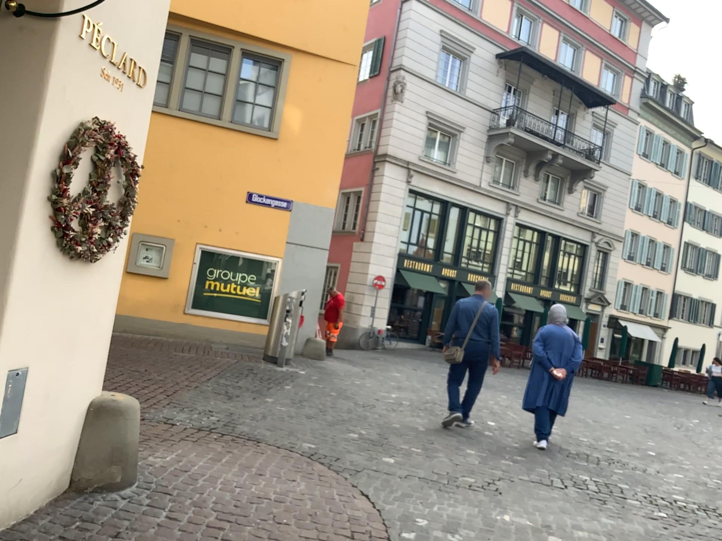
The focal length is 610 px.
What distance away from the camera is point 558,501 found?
4.22 meters

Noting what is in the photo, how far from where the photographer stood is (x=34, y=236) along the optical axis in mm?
2508

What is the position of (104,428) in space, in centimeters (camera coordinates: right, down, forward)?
(-135, 85, 325)

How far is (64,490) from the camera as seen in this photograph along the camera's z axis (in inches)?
122

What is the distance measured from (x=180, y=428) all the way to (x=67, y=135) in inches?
114

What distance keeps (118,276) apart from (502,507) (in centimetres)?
285

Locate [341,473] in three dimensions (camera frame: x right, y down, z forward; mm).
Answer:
(-103, 1475, 4406)

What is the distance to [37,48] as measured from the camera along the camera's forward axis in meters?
2.44

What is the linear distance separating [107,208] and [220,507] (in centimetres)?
172

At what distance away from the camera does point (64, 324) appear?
9.31 ft

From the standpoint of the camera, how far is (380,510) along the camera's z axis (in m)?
3.80

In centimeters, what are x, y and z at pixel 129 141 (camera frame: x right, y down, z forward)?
(-116, -67, 311)

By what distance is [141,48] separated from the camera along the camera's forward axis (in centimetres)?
310

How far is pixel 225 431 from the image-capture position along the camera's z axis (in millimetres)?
4984

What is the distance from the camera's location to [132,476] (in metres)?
3.40
